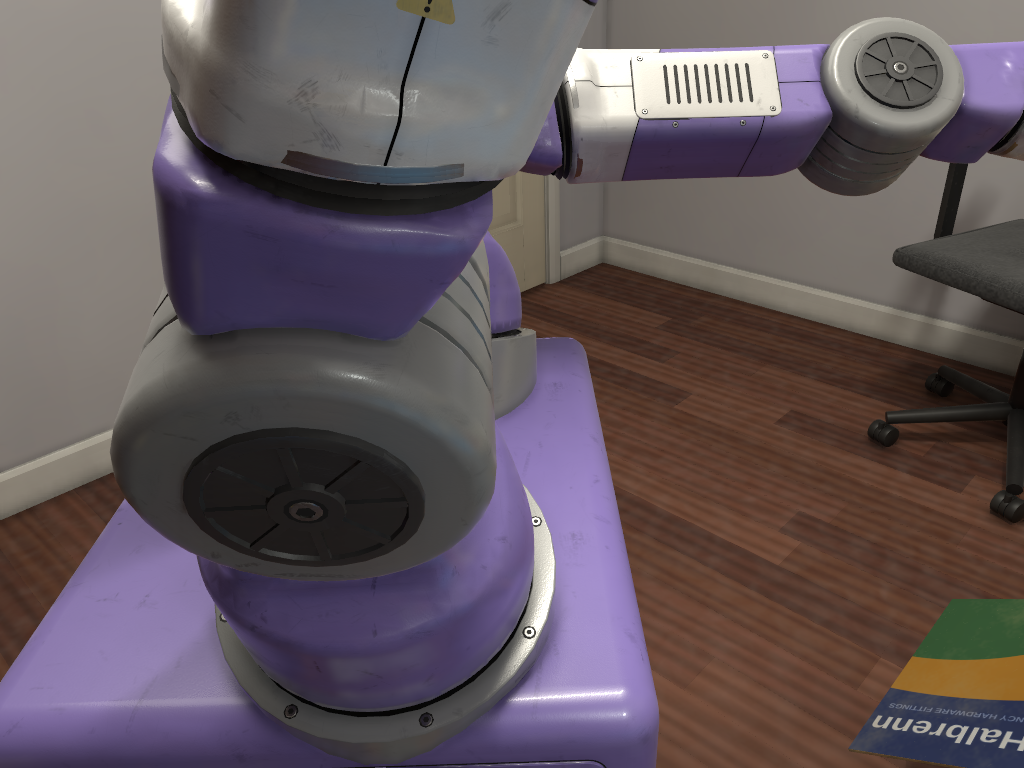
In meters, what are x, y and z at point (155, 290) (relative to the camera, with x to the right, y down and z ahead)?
(-0.813, -0.213, 1.857)

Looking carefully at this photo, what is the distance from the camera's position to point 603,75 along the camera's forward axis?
55.1 centimetres

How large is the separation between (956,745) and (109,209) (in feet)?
5.738

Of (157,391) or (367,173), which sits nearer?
(367,173)

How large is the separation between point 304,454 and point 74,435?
1.860 metres

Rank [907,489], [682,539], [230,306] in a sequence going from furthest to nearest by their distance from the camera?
[907,489] > [682,539] > [230,306]

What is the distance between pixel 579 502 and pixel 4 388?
5.403ft

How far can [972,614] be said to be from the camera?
3.246ft

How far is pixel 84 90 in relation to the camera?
1626 mm

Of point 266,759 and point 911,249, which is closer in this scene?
point 266,759

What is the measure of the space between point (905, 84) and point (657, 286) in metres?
2.275

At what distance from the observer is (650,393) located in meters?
2.144

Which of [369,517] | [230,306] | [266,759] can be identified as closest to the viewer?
[230,306]

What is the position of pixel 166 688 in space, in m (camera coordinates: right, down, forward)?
(-0.150, 0.132, 0.354)

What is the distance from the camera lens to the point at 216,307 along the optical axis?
7.71 inches

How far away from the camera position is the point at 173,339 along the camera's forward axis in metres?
0.214

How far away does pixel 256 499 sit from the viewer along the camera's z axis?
0.232m

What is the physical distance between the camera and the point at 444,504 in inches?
9.48

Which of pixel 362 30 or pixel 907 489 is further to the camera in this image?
pixel 907 489

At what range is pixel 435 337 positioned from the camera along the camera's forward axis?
0.226 m

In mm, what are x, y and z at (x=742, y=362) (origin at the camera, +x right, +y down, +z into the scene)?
(645, -60, 2280)

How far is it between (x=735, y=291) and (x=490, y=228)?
0.826 m

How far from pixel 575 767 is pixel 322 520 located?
0.596 feet
